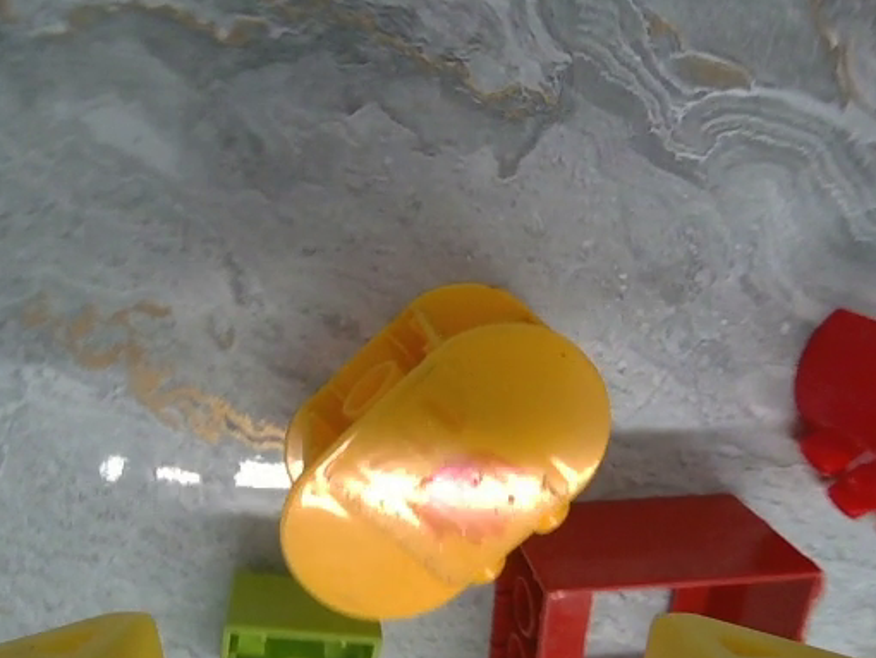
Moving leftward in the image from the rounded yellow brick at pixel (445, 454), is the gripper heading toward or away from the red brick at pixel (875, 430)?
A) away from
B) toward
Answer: A
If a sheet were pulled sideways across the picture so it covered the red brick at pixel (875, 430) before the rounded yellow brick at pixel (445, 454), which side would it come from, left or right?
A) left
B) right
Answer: B
